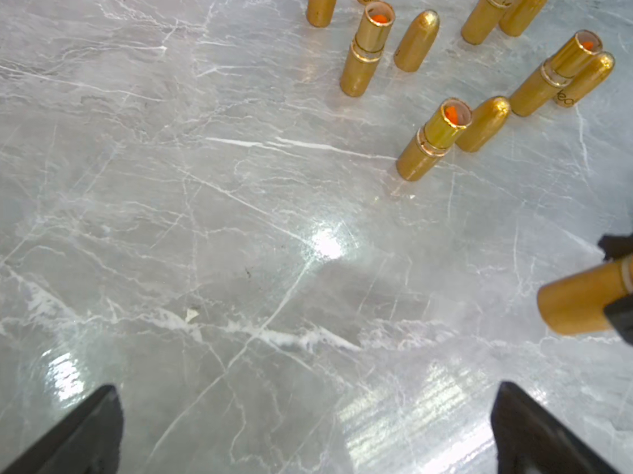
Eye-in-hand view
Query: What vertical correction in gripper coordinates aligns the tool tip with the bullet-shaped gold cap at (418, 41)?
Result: Up 2.3in.
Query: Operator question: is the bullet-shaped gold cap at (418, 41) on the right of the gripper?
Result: Yes.
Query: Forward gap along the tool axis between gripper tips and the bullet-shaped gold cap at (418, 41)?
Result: 7.5in.
